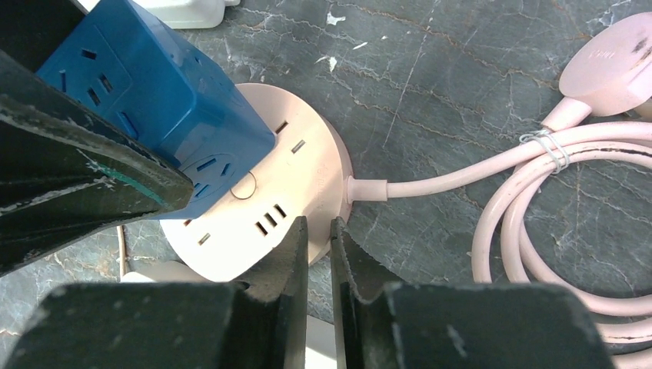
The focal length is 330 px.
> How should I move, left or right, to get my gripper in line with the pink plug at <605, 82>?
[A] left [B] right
[B] right
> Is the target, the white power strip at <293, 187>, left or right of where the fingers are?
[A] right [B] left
[B] left
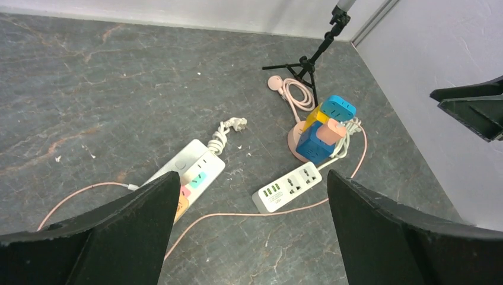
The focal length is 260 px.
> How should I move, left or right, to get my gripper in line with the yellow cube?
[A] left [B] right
[B] right
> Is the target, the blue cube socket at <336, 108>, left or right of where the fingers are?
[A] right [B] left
[A] right
